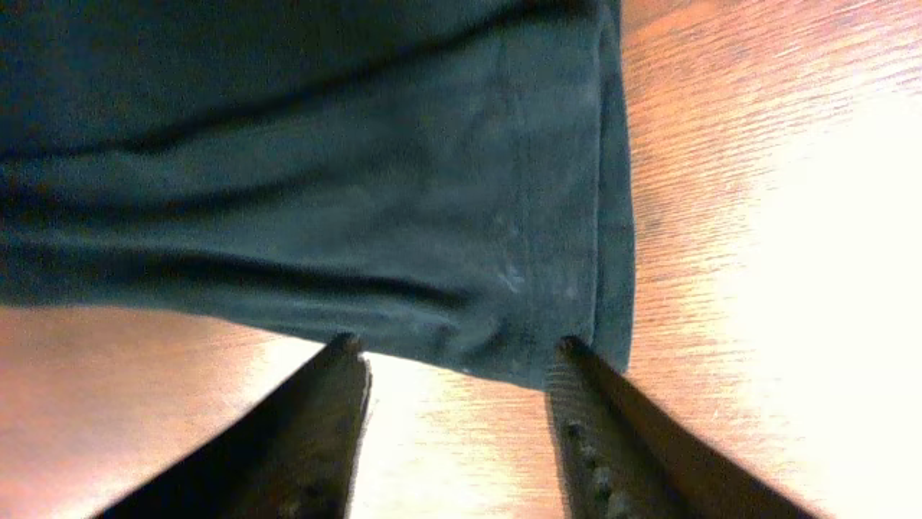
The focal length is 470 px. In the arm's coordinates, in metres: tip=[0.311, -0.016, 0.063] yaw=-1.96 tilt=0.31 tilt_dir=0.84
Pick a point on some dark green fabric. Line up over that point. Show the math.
Dark green fabric: pixel (311, 170)
Where the gripper would land: (519, 291)
Gap right in the picture ≈ -0.077 m
Gap up in the picture ≈ 0.039 m
Picture right, in the arm's axes = (cos(yaw), sin(yaw)) = (cos(-1.96), sin(-1.96)) = (-0.379, -0.925)
Picture up, in the arm's axes = (-sin(yaw), cos(yaw)) = (0.925, -0.379)
Move = gap right × picture right + gap up × picture up = -0.077 × (-0.379, -0.925) + 0.039 × (0.925, -0.379) = (0.065, 0.056) m
Target = tip + move = (0.311, -0.016) + (0.065, 0.056) = (0.376, 0.040) m
Distance to move = √(0.065² + 0.056²) = 0.086 m
Lined up to begin with (within 0.02 m)? 0.086 ≥ 0.02, so no
